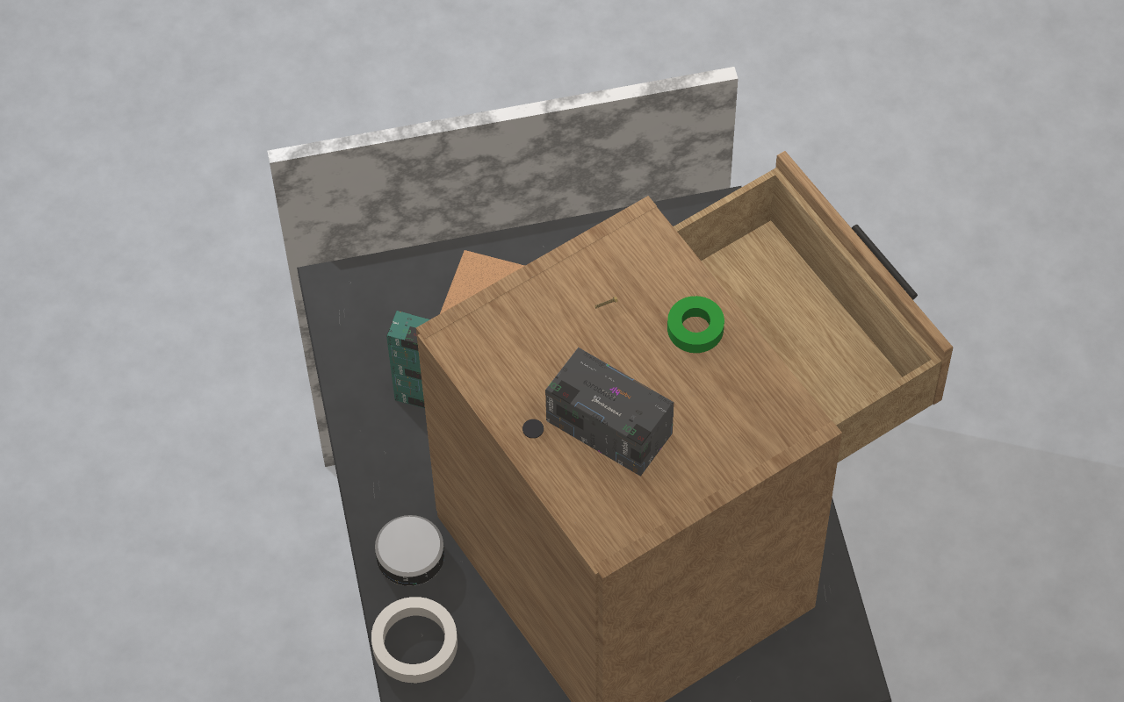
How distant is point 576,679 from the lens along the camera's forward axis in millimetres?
3330

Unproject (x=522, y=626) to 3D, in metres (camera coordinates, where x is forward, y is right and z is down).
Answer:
(3.438, -0.048, 0.338)

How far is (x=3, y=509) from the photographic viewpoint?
4.365 metres

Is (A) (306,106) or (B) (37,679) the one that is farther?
(A) (306,106)

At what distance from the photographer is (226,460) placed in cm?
440.3

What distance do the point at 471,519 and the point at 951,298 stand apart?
139.6 cm

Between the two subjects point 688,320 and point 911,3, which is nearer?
point 688,320

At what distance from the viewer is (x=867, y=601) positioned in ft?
14.004

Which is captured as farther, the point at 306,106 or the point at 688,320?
the point at 306,106

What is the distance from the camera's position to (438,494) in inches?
136.73

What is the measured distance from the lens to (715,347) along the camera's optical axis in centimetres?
313.9

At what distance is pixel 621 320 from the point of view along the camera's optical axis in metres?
3.158

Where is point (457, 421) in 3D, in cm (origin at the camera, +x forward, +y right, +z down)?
(319.2, -11.8, 8.0)

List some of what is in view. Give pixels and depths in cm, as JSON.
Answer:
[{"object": "can", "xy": [409, 550], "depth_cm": 348.1}]

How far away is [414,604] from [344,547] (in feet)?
2.892

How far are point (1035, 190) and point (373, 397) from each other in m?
1.473

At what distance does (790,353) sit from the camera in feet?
10.820

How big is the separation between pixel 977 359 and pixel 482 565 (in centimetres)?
129.5
